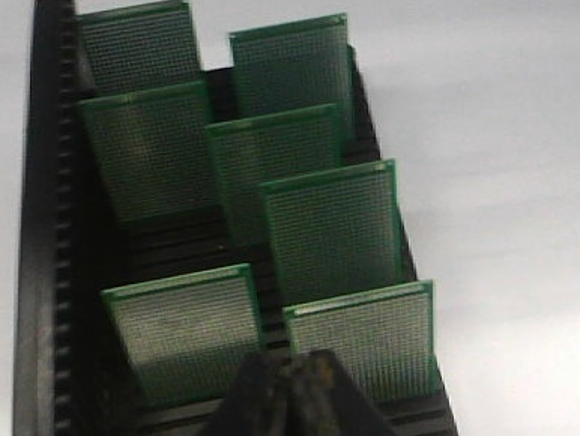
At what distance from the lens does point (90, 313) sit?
0.319 m

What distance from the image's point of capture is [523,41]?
50.5 centimetres

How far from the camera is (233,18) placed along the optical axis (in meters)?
0.510

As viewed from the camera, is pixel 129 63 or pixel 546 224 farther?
pixel 546 224

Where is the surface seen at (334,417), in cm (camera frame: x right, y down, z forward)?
(0.6, 2.6, 9.5)

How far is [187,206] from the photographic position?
39.5 centimetres

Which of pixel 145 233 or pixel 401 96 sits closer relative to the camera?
pixel 145 233

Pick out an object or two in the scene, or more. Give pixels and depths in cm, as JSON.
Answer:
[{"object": "black slotted rack", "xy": [53, 281], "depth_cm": 29.5}]

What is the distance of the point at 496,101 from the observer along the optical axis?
0.476 meters

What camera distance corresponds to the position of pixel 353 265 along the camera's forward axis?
356mm

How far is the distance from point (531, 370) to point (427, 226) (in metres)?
0.097

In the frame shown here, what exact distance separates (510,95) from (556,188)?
7.4 cm

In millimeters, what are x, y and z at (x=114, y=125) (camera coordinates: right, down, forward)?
(-85, -45, 359)

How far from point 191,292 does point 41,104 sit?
0.119 metres

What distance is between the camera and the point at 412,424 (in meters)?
0.328

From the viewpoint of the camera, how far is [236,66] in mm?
377

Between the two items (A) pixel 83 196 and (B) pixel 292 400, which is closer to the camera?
(B) pixel 292 400

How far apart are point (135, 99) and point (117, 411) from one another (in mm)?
145
